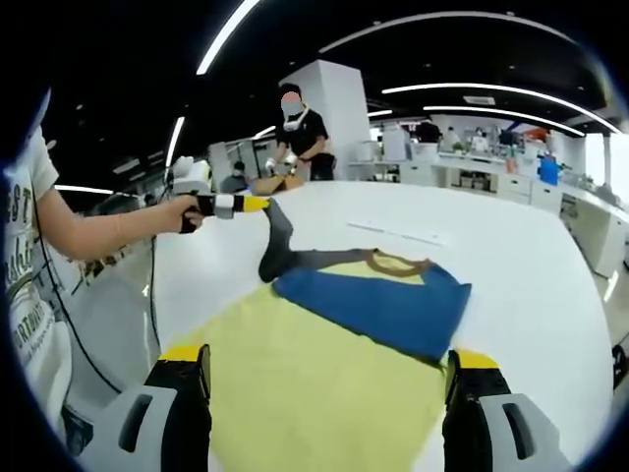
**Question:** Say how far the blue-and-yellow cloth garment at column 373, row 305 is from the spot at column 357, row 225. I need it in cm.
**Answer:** Just about 34 centimetres.

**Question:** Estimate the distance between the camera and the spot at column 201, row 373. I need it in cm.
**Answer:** Maybe 7 centimetres.

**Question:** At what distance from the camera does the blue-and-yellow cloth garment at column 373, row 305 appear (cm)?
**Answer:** About 30 centimetres from the camera.

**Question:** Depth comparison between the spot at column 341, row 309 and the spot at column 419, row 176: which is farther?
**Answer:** It would be the spot at column 419, row 176.

